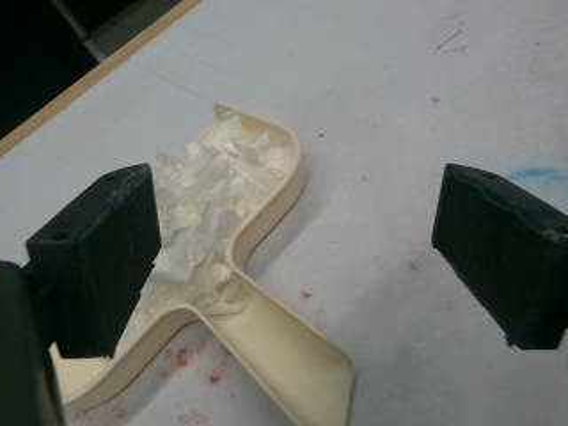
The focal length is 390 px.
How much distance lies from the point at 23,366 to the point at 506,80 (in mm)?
227

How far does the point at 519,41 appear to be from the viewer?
0.211m

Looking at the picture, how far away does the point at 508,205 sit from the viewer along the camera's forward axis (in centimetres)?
8.1

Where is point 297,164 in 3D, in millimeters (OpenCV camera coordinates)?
(6, -23, 185)

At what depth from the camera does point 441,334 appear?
138mm

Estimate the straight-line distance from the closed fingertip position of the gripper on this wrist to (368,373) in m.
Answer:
0.075

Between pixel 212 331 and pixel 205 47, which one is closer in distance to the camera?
pixel 212 331

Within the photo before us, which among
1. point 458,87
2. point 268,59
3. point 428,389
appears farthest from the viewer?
point 268,59

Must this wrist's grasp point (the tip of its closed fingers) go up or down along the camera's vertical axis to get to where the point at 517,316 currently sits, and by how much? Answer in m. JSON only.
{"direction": "down", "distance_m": 0.026}

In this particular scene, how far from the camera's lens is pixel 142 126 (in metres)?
0.298

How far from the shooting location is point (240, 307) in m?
0.169

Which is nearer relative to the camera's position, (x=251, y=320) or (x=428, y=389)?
(x=428, y=389)

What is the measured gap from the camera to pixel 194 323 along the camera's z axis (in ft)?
0.574

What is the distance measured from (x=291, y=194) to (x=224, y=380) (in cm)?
8.8

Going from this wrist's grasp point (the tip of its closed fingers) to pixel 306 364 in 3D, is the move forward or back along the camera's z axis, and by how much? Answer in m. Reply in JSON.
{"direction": "forward", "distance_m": 0.040}

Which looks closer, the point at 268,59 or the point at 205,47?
the point at 268,59

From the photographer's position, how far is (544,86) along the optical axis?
188mm

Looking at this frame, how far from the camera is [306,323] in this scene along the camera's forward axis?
0.155 meters

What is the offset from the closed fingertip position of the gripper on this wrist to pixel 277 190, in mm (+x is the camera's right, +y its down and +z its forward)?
(-6, -6, 70)

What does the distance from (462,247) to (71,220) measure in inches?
3.49

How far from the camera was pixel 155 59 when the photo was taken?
1.195 ft

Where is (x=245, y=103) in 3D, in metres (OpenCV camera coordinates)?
(-0.027, -0.076, 0.267)

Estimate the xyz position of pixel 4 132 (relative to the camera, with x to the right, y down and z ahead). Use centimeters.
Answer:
(-121.3, -35.1, 163.6)

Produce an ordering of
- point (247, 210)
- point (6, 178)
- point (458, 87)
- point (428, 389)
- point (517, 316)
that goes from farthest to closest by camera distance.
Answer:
point (6, 178) > point (458, 87) > point (247, 210) > point (428, 389) > point (517, 316)

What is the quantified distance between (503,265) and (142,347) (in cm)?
14.2

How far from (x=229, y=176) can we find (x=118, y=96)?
220 mm

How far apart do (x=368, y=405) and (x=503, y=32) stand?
0.212 meters
